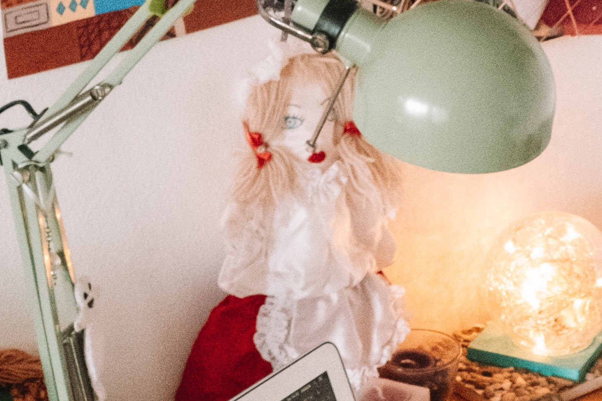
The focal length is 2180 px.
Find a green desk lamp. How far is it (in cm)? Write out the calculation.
Location: (401, 112)
Opposite edges: (25, 262), (498, 7)
Size in pixels = sqrt((498 - 25)**2 + (262 - 7)**2) = 537 px
Physical size ~ 31.2 cm
Depth = focal length * physical size / size in pixels = 2180 * 31.2 / 537 = 126.7 cm
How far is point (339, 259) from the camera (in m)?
1.631
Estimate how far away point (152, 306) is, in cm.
167.2
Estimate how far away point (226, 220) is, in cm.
163.8
